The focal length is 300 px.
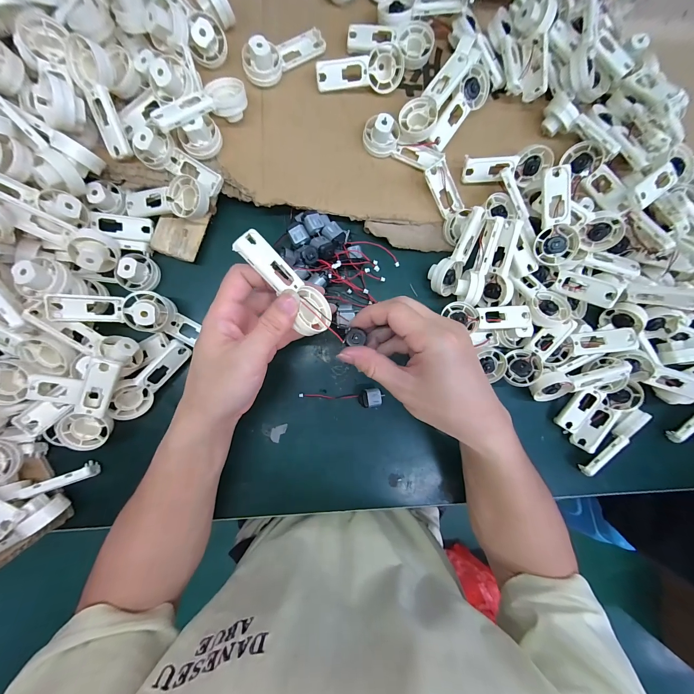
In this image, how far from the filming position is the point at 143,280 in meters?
0.313

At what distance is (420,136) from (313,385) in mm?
298

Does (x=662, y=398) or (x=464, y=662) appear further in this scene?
(x=662, y=398)

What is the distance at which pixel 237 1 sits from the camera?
32.5cm

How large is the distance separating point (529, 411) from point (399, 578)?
22.8cm

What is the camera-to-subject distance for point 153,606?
26.4 centimetres

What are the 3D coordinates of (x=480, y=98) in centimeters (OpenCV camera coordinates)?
(15.0, -27.9, 33.3)

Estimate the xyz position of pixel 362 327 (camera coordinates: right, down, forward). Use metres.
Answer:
(0.013, -0.016, 0.244)

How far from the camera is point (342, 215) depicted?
32.9cm

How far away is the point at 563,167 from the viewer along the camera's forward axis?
0.947 feet

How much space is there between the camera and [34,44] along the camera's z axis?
0.910ft

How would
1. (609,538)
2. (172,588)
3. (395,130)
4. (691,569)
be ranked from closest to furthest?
1. (172,588)
2. (395,130)
3. (691,569)
4. (609,538)

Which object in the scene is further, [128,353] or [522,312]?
[522,312]

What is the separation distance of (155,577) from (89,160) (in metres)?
0.391

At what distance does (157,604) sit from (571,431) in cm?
45.3

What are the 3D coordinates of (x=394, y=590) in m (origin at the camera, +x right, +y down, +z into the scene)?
(0.042, 0.218, 0.265)

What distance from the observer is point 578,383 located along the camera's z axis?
1.043 feet

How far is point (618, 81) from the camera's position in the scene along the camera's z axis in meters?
0.332

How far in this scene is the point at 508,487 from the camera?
245mm

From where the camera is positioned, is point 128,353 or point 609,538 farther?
point 609,538

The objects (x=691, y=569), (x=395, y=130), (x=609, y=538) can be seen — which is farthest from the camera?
(x=609, y=538)

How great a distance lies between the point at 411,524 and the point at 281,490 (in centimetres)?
18.1

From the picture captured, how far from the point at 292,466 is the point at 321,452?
0.035 metres
